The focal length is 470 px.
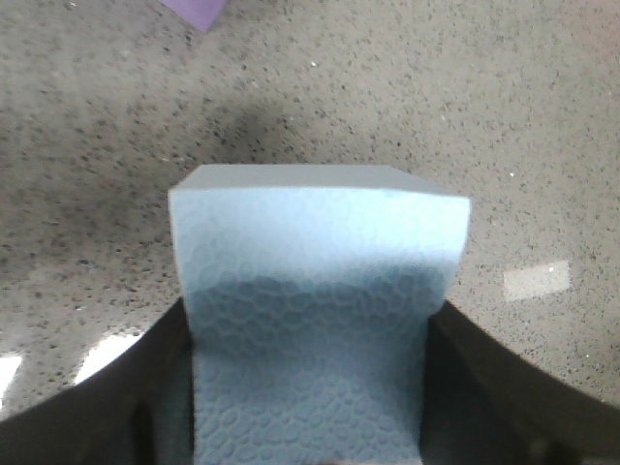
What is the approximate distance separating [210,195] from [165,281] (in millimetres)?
145

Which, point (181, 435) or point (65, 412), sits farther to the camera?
point (181, 435)

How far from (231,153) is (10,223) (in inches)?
3.86

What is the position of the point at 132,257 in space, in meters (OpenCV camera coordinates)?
(-0.081, 0.021, 0.216)

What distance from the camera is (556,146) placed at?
1.043ft

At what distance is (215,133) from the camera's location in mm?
231

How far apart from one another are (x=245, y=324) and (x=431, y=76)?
0.226 meters

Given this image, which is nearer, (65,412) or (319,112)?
(65,412)

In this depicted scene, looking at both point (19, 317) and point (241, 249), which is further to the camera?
point (19, 317)

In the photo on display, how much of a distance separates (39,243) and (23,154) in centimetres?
3.8

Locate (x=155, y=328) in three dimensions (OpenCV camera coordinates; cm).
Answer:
(-3.1, 2.4, 9.6)

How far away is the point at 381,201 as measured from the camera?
0.307ft

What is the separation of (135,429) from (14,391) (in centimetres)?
16.8

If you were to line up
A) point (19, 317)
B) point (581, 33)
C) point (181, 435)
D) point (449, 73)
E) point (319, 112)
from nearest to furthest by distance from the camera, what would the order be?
point (181, 435), point (19, 317), point (319, 112), point (449, 73), point (581, 33)

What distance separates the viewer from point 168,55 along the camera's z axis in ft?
0.731

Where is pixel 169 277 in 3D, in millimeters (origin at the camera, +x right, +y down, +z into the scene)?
(-66, 31, 222)

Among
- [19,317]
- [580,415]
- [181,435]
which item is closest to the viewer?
[580,415]

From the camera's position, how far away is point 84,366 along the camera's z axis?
209 millimetres

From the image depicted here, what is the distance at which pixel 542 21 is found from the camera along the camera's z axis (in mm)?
314

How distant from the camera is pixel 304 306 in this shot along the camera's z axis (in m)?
0.097

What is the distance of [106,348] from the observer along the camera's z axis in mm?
212

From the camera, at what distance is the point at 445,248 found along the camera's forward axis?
97 millimetres

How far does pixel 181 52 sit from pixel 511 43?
0.207m
